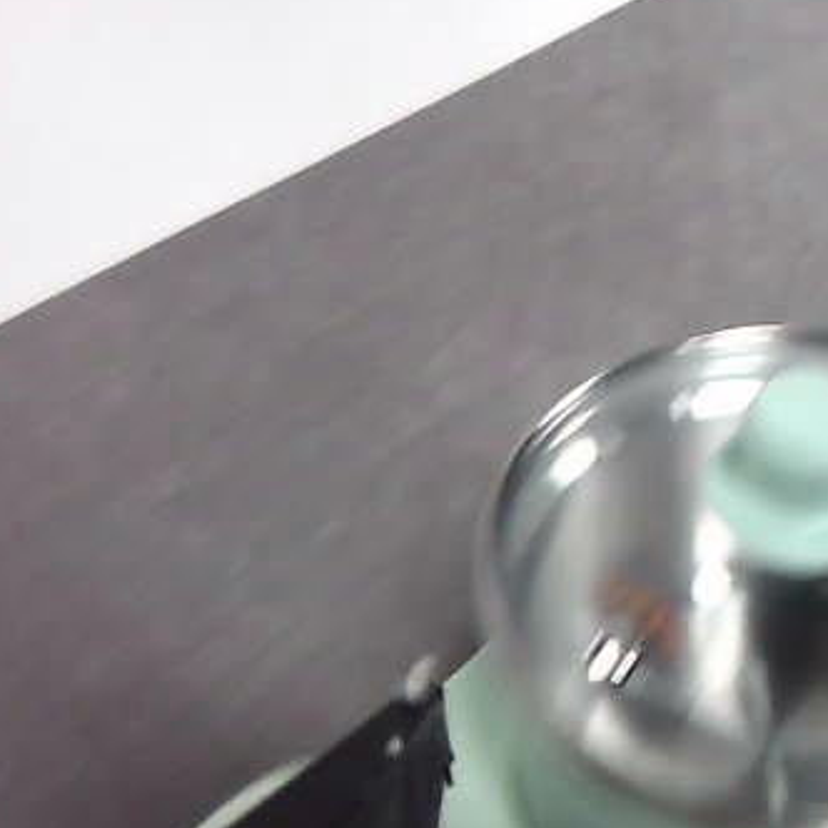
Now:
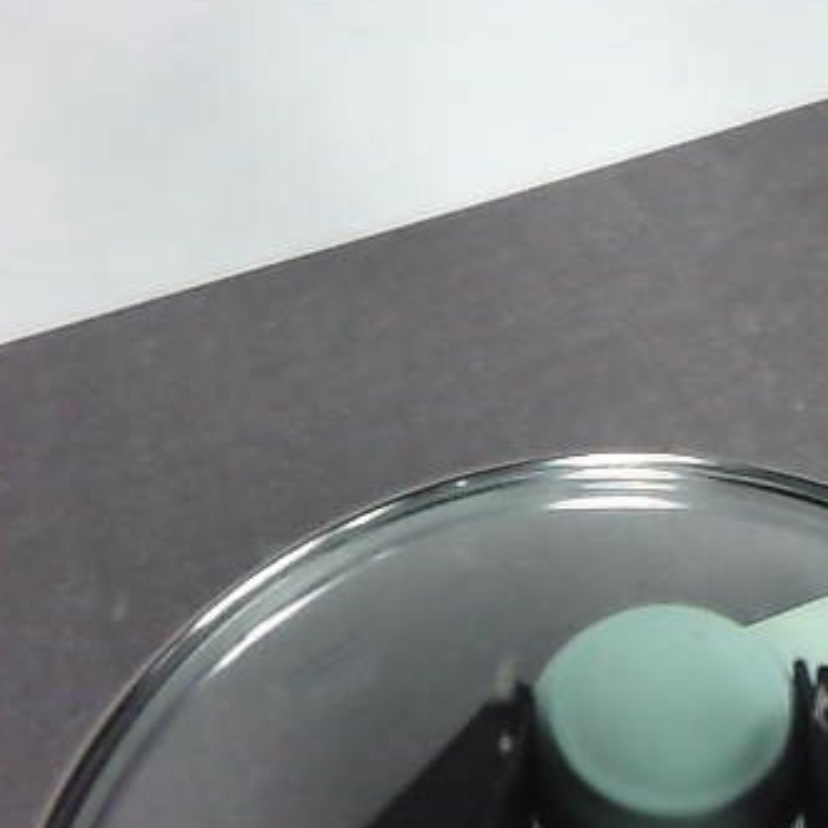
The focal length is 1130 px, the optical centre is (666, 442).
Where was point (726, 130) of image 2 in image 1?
[122, 262]
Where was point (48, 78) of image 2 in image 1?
out of view
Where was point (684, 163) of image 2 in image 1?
[72, 311]
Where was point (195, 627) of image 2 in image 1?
out of view
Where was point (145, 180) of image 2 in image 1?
out of view
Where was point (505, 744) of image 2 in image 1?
on the gripper
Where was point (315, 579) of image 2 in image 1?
out of view
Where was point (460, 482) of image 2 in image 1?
out of view
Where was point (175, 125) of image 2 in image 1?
out of view
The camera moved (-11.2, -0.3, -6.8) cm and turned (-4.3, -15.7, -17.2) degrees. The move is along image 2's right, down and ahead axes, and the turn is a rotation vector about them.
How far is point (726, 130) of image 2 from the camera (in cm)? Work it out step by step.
Same point in image 1: (122, 262)
Lens distortion: small
Without the rotation = (122, 262) rotated by (4.3, 15.7, 17.2) degrees = (539, 92)
Disparity in x = 539 − 726 = -187 px
Pixels from centre = 539 − 666 = -127 px
Depth = (focal length × move right − pixels from centre × move ahead) ÷ disparity = (1130 × (-11.2) − (-127) × (-6.8)) ÷ (-187) = (-12656 − 863.6) ÷ (-187) = -13519.6 ÷ (-187) = 72.3 cm
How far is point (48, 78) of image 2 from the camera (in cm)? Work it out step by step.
Same point in image 1: out of view, so can't triangulate
Depth ≈ 52.1 cm
